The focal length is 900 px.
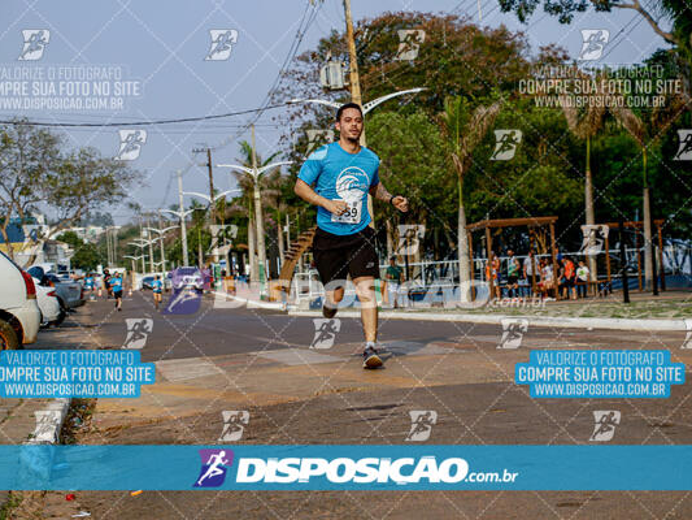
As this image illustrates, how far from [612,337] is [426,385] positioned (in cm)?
480

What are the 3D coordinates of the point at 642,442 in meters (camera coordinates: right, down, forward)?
(1.51, 0.93, 4.62)

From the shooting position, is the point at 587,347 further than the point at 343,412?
Yes

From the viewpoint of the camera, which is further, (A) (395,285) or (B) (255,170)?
(B) (255,170)

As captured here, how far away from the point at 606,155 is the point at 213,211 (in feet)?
88.4

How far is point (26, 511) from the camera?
4240 millimetres

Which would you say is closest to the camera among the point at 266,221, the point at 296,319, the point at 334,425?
the point at 334,425

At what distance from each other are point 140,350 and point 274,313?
46.7 ft

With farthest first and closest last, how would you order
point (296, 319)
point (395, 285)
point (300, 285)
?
point (300, 285) > point (395, 285) > point (296, 319)

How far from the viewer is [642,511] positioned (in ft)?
11.3

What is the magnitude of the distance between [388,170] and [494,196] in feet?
15.7

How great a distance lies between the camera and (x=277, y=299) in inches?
1576

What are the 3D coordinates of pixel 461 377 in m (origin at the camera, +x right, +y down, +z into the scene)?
(0.94, 0.96, 7.35)

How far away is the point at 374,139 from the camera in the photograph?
132ft

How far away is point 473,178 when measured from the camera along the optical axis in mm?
40417

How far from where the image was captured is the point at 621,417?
5.30m

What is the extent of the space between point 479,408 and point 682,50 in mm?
13436

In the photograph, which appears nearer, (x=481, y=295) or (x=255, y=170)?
(x=481, y=295)

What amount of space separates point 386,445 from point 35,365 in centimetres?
643

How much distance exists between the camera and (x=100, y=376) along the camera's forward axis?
973 cm

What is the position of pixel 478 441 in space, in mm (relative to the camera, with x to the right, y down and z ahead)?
(700, 958, 4775)

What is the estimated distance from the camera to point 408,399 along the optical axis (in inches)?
248

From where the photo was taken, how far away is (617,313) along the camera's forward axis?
50.2 feet
